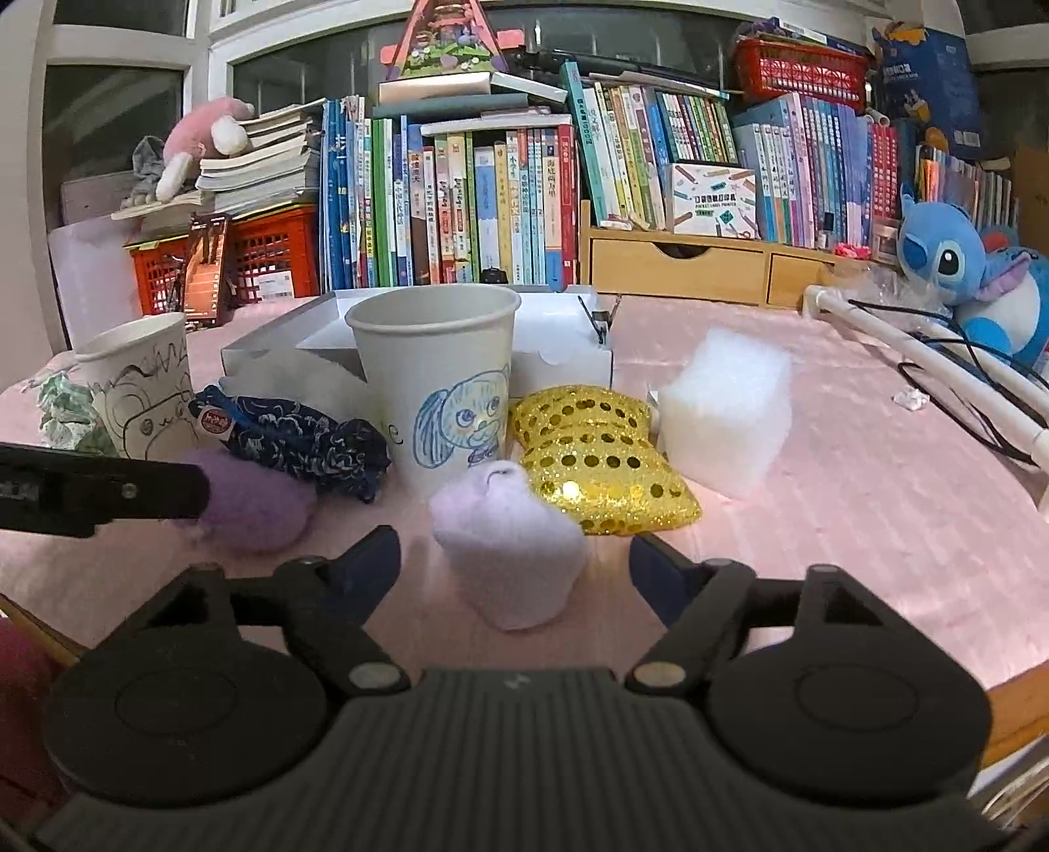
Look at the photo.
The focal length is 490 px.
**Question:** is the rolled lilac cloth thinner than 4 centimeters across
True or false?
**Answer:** false

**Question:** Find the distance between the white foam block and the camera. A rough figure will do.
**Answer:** 20 centimeters

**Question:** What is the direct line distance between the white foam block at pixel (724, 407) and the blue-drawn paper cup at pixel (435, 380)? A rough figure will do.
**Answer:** 12 centimeters

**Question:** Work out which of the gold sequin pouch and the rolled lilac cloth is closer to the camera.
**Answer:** the rolled lilac cloth

